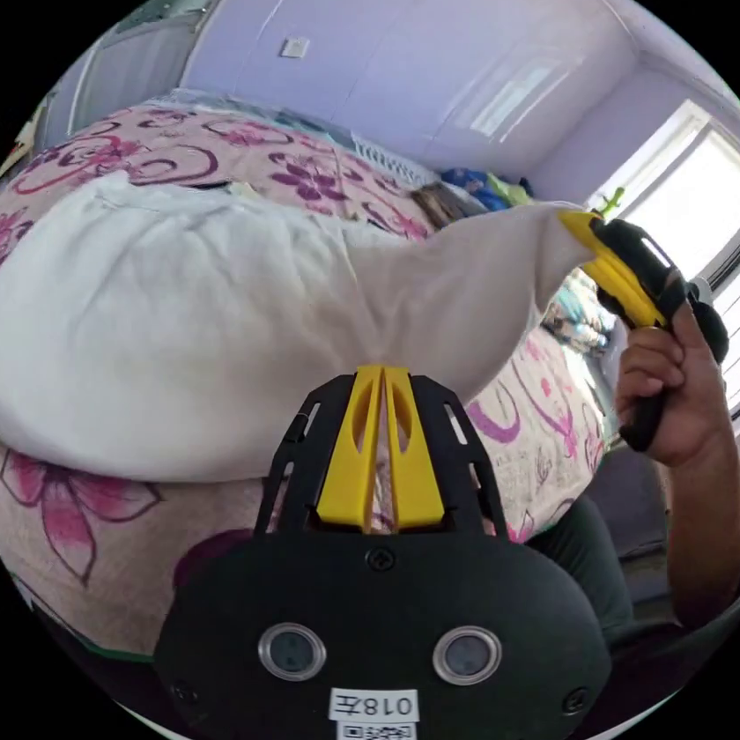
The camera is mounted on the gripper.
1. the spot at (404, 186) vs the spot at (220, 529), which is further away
the spot at (404, 186)
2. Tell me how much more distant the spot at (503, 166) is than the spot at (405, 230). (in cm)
~65.4 cm
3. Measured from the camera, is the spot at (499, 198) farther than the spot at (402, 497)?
yep
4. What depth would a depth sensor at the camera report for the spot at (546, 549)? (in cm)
~27.2 cm
